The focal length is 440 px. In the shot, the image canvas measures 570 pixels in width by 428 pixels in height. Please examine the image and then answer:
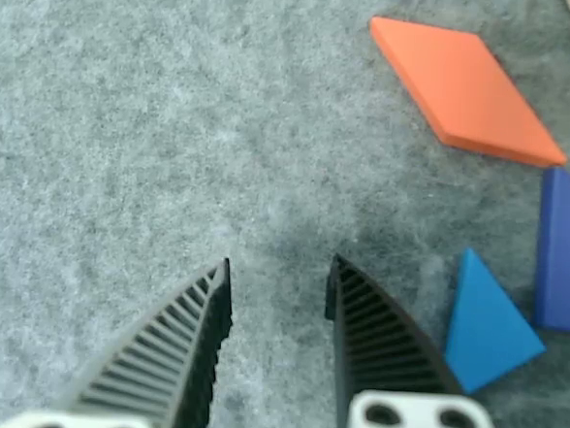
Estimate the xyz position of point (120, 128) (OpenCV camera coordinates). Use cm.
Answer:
(-6.5, -3.4, 17.3)

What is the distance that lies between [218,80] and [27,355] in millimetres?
128

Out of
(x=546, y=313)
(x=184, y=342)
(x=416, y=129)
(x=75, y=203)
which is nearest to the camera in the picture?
(x=184, y=342)

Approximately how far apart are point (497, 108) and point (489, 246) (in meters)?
0.042

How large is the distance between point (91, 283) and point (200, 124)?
0.073 metres

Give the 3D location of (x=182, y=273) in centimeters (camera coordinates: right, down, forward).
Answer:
(-3.7, 2.2, 15.8)

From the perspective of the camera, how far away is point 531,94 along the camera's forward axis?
0.143 metres

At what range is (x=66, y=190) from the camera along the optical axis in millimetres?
175

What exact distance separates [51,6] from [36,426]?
186 millimetres

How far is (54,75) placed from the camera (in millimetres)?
184

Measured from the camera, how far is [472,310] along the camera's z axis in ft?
0.422

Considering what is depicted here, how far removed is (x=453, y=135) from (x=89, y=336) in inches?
5.69

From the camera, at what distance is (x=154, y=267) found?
161 mm

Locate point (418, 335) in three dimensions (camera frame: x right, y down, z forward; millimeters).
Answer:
(29, 26, 96)

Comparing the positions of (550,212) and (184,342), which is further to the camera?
(550,212)

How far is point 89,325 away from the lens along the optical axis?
0.162m

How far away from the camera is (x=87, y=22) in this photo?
0.607 feet

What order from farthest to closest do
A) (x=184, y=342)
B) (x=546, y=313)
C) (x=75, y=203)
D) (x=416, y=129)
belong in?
(x=75, y=203)
(x=416, y=129)
(x=546, y=313)
(x=184, y=342)

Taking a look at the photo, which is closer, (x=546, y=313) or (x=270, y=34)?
(x=546, y=313)

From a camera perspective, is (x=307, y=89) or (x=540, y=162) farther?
(x=307, y=89)

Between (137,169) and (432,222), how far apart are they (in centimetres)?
11.0

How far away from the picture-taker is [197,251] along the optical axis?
0.158 meters

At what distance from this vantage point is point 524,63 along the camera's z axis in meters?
0.145
